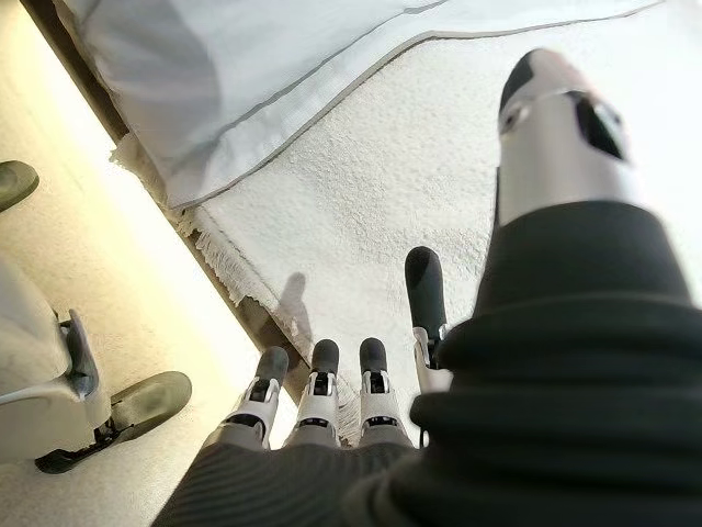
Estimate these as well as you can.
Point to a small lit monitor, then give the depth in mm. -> I can't tell, because I don't see any small lit monitor.
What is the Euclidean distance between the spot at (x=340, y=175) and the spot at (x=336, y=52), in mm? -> Approximately 103mm.
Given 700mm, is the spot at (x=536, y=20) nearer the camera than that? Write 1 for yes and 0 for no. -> 1
